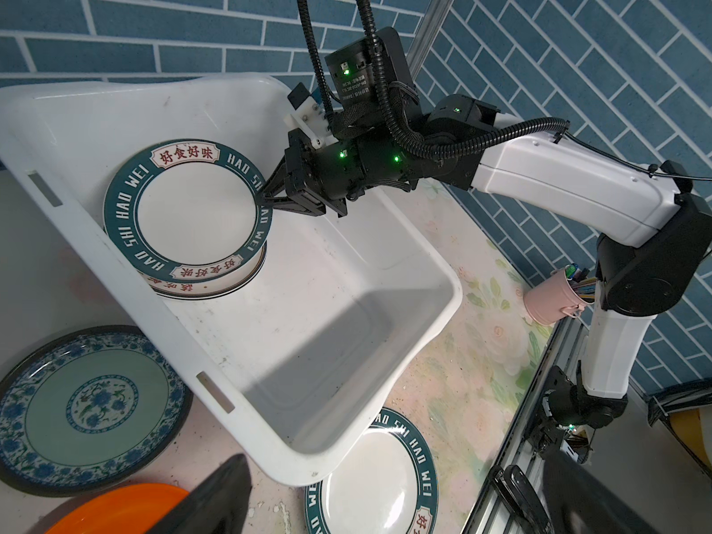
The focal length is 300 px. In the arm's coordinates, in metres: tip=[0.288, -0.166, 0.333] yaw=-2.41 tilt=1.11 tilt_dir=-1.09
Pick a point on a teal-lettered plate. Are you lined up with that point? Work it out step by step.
Teal-lettered plate: at (378, 494)
Where the gripper would land if lowered straight down: (287, 491)
Offset right in the picture ≈ 0.140 m
Offset up in the picture ≈ 0.003 m
Picture right, in the arm's axes = (cos(yaw), sin(yaw)) = (cos(-2.41), sin(-2.41)) = (-0.744, -0.668)
Picture up, in the arm's axes = (-sin(yaw), cos(yaw)) = (0.668, -0.744)
Move = offset right × picture right + offset up × picture up = 0.140 × (-0.744, -0.668) + 0.003 × (0.668, -0.744) = (-0.102, -0.096) m
Goal = tip + move = (0.288, -0.166) + (-0.102, -0.096) = (0.186, -0.262) m
Length of the move = √((-0.102)² + (-0.096)²) = 0.140 m
Lined up (within 0.02 m)? 0.140 ≥ 0.02, so no
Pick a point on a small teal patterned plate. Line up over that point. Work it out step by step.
Small teal patterned plate: at (87, 408)
Where the gripper would land if lowered straight down: (287, 491)
Offset right in the picture ≈ -0.182 m
Offset up in the picture ≈ 0.070 m
Picture right, in the arm's axes = (cos(yaw), sin(yaw)) = (cos(-2.41), sin(-2.41)) = (-0.744, -0.668)
Picture up, in the arm's axes = (-sin(yaw), cos(yaw)) = (0.668, -0.744)
Move = offset right × picture right + offset up × picture up = -0.182 × (-0.744, -0.668) + 0.070 × (0.668, -0.744) = (0.182, 0.069) m
Goal = tip + move = (0.288, -0.166) + (0.182, 0.069) = (0.470, -0.097) m
Length of the move = √(0.182² + 0.069²) = 0.195 m
Lined up before the move (within 0.02 m)? 0.195 ≥ 0.02, so no
